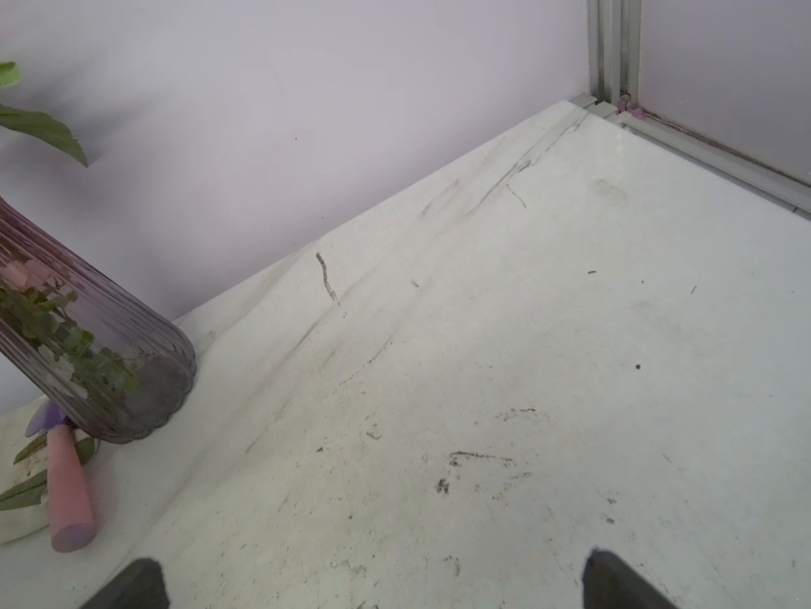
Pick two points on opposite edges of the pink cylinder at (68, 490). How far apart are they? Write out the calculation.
Real span ≈ 10.1 cm
Edges: (61, 424), (76, 550)
Span in the image = sqrt((76 - 61)^2 + (550 - 424)^2) = 127 px
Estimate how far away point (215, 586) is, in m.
0.256
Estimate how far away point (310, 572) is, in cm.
24.0
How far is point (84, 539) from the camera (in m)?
0.307
